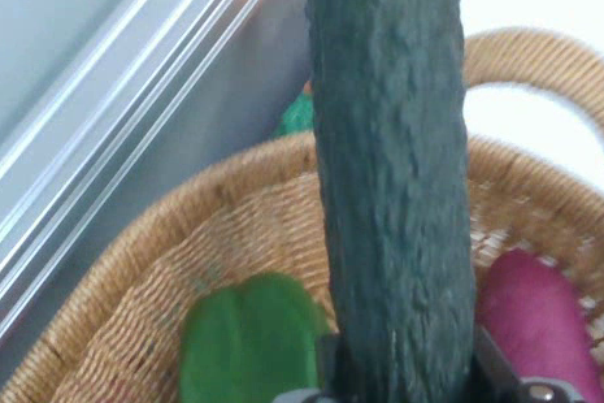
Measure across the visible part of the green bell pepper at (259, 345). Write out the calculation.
True span ~ 5.7 cm
Edge pixels: (181, 361), (324, 333)
Span in pixels = sqrt((324 - 181)**2 + (361 - 333)**2) = 146 px
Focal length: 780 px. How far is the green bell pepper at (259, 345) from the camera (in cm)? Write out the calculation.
Depth = focal length * true span / span in pixels = 780 * 5.7 / 146 = 30.5 cm
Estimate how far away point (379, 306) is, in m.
0.146
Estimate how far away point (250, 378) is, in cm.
30.3
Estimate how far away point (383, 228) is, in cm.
14.3
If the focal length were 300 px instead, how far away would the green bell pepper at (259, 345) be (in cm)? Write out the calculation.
Depth = focal length * true span / span in pixels = 300 * 5.7 / 146 = 11.7 cm
